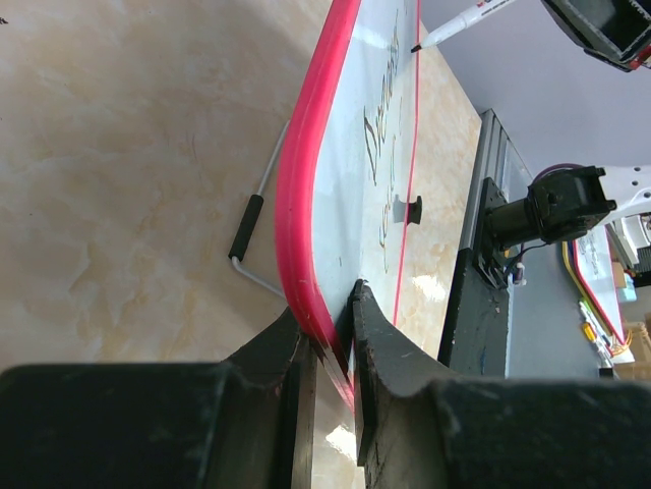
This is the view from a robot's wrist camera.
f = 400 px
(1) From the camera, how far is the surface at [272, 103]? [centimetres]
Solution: 32.8 cm.
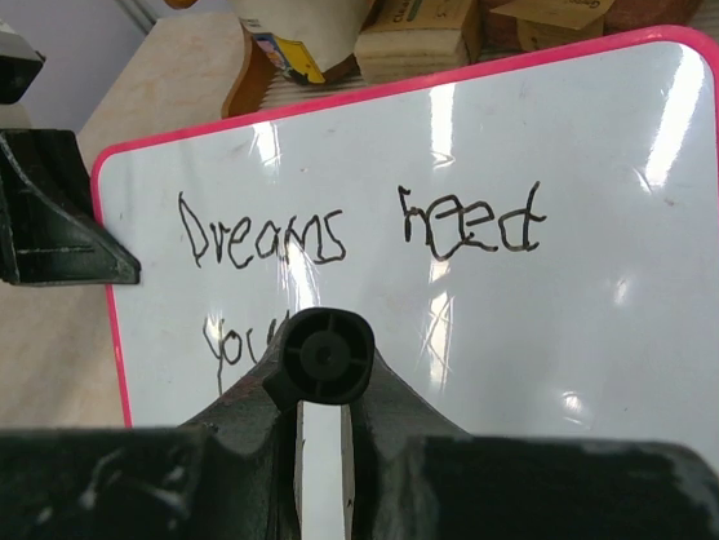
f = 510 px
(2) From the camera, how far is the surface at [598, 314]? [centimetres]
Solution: 22.0 cm.
